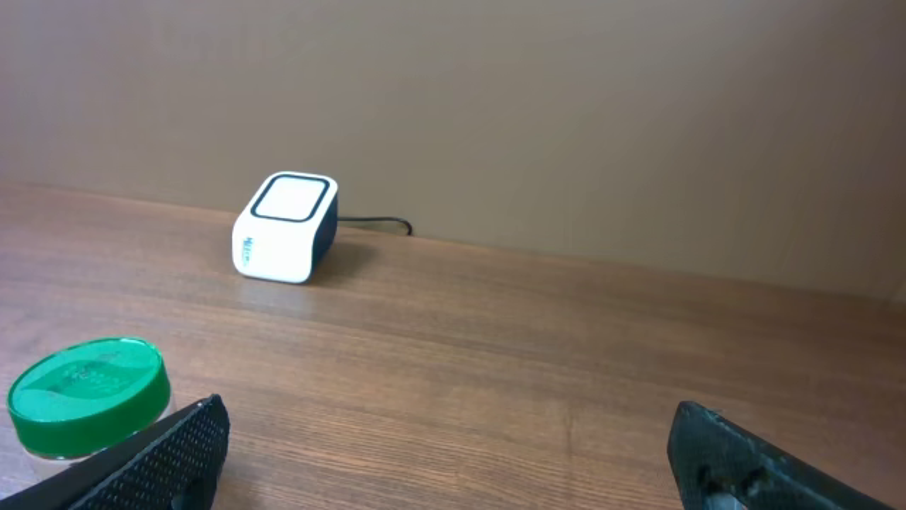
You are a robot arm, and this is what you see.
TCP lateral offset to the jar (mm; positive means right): -176
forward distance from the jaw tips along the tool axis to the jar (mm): 101
